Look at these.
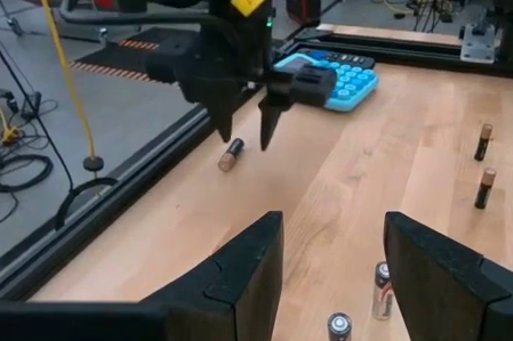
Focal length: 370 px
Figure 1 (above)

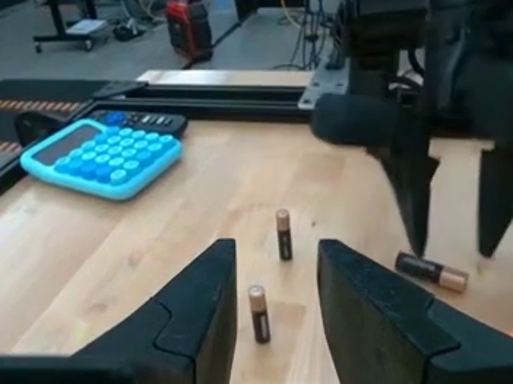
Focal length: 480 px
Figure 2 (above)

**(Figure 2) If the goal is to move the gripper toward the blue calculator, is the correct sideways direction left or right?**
left

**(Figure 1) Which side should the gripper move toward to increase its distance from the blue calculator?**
left

